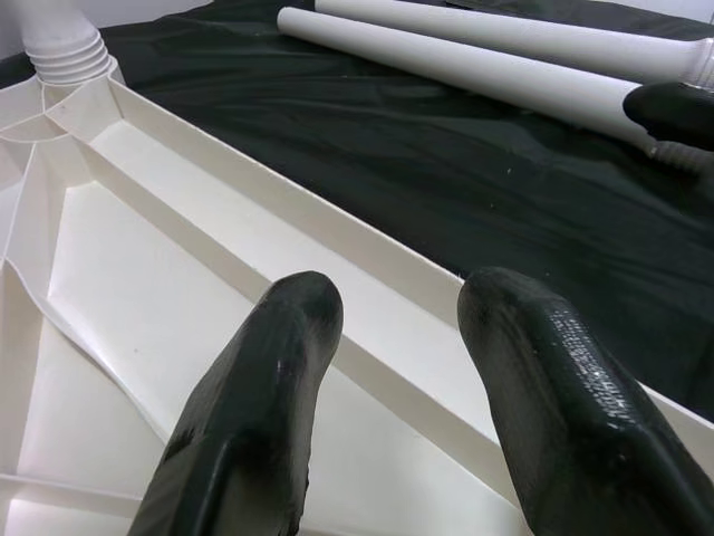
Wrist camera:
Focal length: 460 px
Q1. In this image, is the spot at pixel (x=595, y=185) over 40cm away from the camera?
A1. No.

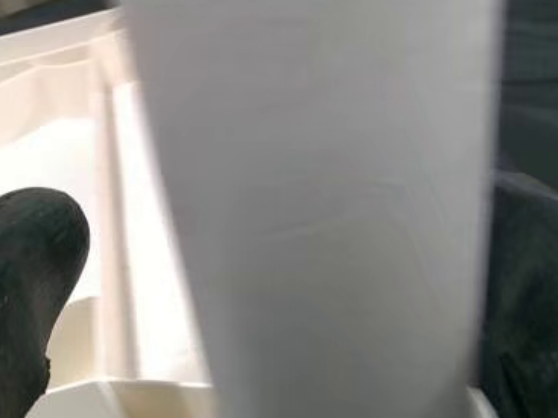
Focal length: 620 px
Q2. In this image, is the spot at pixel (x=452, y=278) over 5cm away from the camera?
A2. Yes.

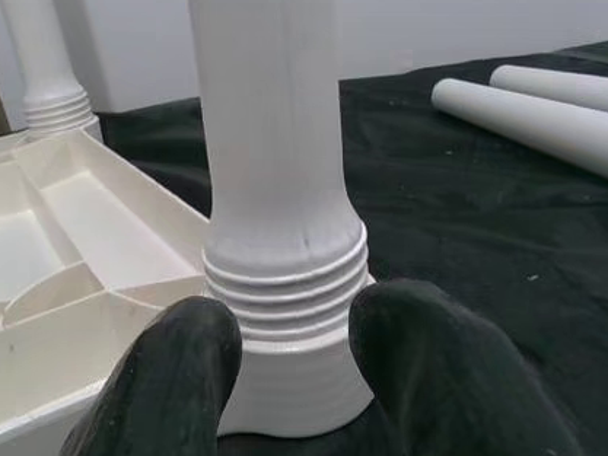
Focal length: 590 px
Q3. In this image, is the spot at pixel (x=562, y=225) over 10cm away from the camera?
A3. Yes.

